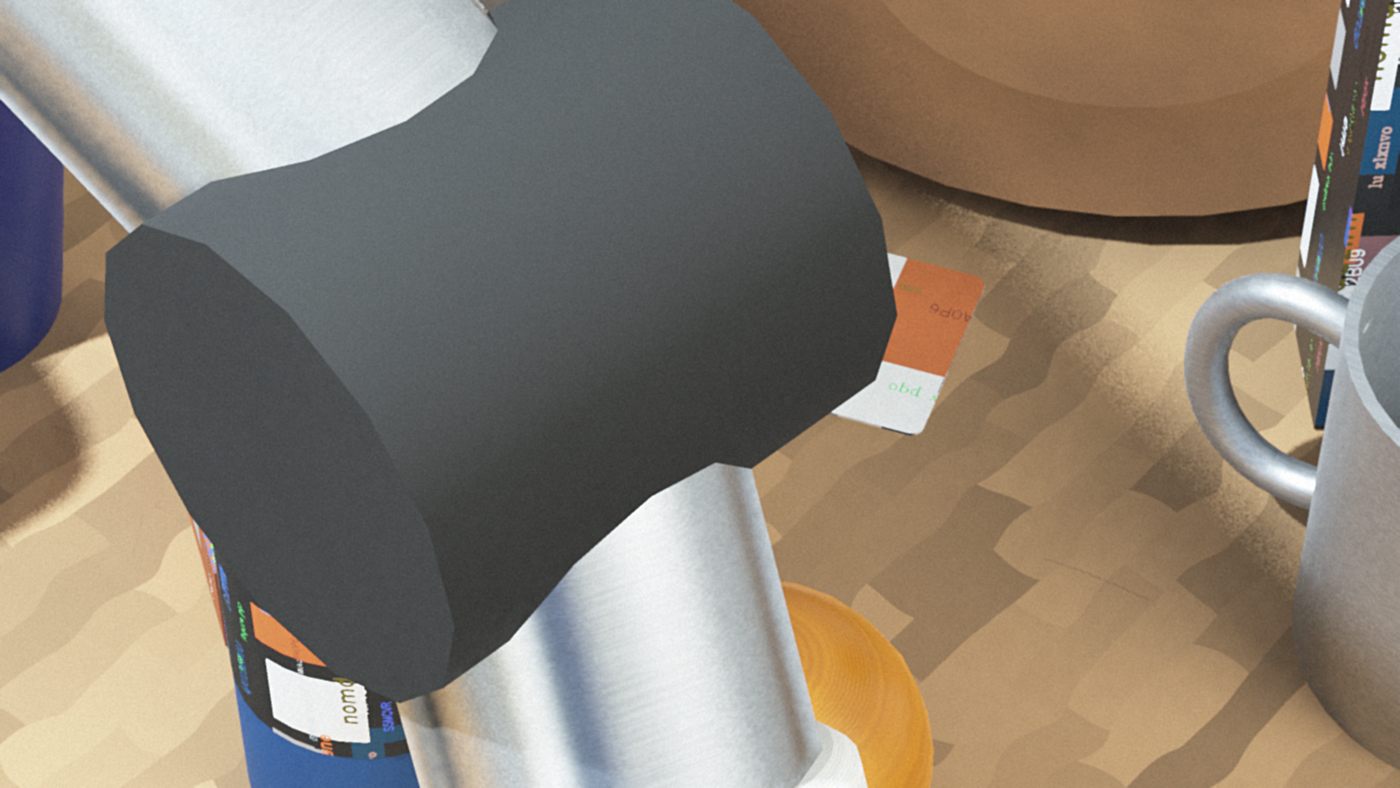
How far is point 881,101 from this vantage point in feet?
3.11

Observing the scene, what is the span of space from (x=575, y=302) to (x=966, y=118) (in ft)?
1.55

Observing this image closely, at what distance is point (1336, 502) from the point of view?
799mm

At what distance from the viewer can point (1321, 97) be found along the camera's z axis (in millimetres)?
953

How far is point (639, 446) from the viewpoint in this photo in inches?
19.41

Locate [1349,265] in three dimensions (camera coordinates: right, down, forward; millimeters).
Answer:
(145, -29, 849)

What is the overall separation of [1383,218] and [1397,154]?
0.02 metres

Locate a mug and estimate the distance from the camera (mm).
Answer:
[1336,492], 798 mm

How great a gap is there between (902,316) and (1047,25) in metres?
0.11

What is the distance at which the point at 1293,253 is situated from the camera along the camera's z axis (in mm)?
929

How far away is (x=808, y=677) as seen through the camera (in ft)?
2.49

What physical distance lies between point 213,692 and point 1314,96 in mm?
318

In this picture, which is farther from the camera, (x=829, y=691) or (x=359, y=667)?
(x=829, y=691)

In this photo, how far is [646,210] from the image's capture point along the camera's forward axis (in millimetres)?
490

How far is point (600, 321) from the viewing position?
485 millimetres

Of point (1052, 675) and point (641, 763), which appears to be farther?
point (1052, 675)

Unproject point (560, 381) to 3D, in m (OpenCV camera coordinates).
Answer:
(-0.018, -0.002, 0.482)

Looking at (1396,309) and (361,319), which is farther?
(1396,309)
